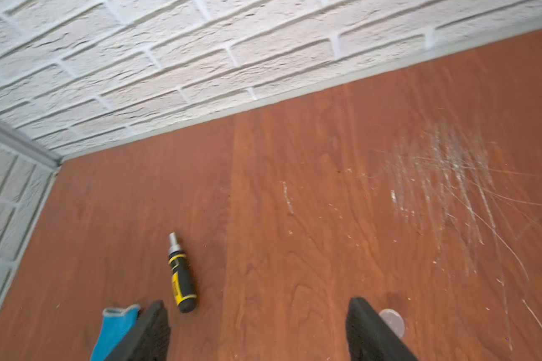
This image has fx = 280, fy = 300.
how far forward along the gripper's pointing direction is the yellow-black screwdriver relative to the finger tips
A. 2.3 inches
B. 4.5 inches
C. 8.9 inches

C.

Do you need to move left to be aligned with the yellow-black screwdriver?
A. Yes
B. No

A.

